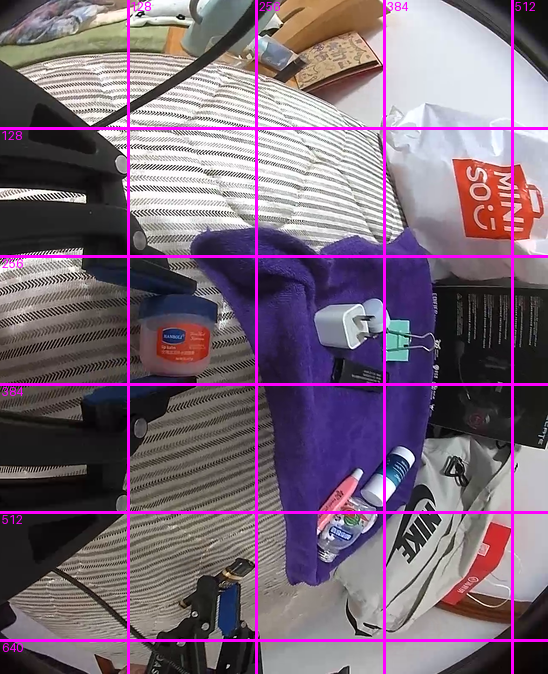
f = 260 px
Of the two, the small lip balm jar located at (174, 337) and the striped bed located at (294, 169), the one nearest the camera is the small lip balm jar.
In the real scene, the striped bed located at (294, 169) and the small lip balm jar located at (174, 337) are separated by 16 cm, point to point.
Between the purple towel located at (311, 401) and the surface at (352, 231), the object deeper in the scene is the surface at (352, 231).
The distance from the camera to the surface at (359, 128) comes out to 23 cm.
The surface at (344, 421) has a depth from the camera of 22 cm.
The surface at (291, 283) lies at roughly 13 cm from the camera.
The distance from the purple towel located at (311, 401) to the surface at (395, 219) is 25 cm.
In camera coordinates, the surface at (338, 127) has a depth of 21 cm.
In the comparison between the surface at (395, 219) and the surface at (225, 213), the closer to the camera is the surface at (225, 213).
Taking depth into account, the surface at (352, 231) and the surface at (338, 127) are 13 cm apart.
